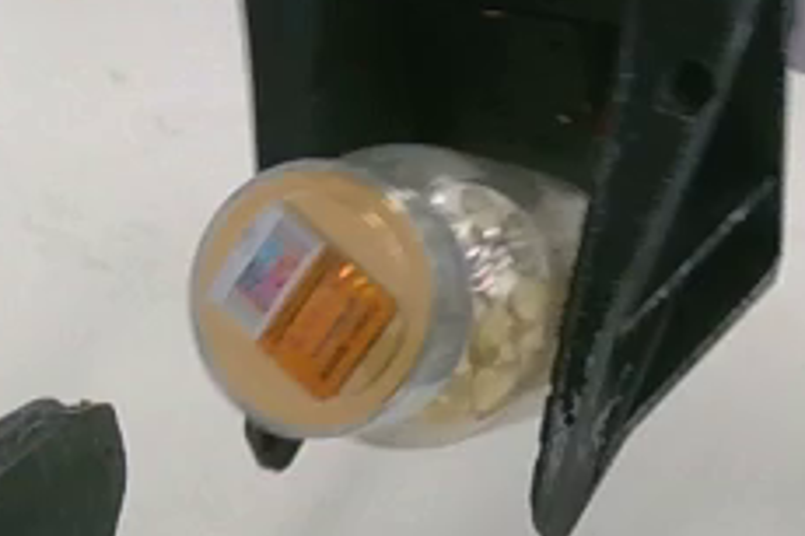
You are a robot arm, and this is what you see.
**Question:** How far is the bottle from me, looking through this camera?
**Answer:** About 19.1 cm from the camera.

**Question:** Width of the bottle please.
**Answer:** Best guess: 5.9 cm.

